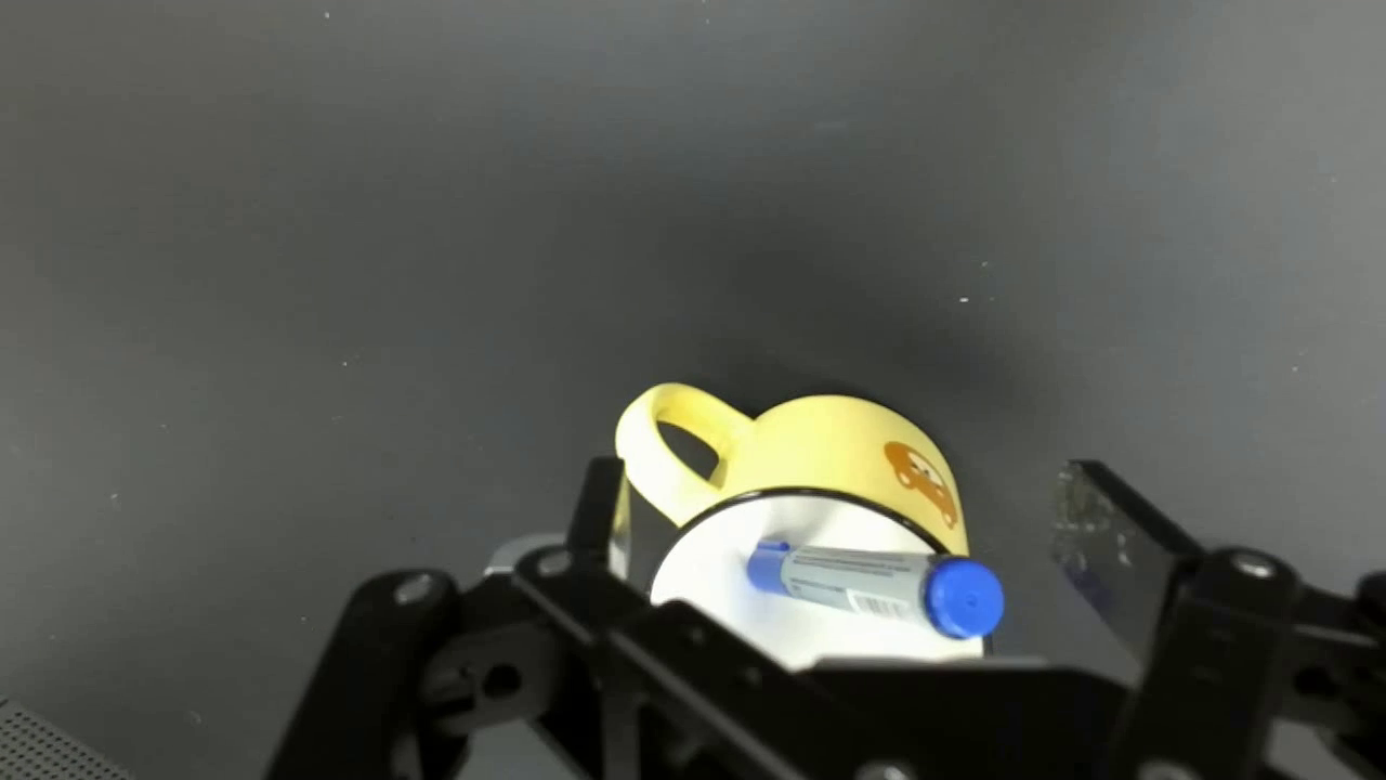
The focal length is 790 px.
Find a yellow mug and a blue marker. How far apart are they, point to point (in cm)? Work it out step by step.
Yellow mug: pixel (829, 445), depth ≈ 23.3 cm
Blue marker: pixel (936, 592), depth ≈ 17.6 cm
Offset across the image ≈ 3.2 cm
Depth offset = 23.3 - 17.6 = 5.7 cm
Straight-line distance = sqrt(offset across the image^2 + depth offset^2) = sqrt(3.2^2 + 5.7^2) = 6.5 cm
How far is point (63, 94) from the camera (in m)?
0.319
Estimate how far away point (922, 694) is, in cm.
9.2
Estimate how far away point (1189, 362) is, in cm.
25.3
